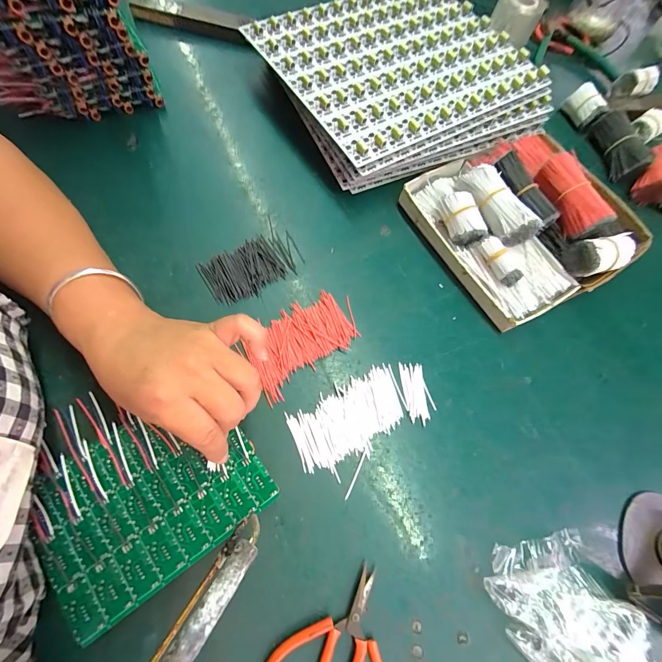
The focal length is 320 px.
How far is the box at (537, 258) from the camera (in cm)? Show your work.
Edge pixels: (453, 160), (565, 302)
Actual span ≈ 18.9 cm
Apparent span = sqrt((565 - 453)^2 + (302 - 160)^2) = 181 px
Distance from the camera = focal length * actual span / apparent span = 320 * 18.9 / 181 = 33.4 cm
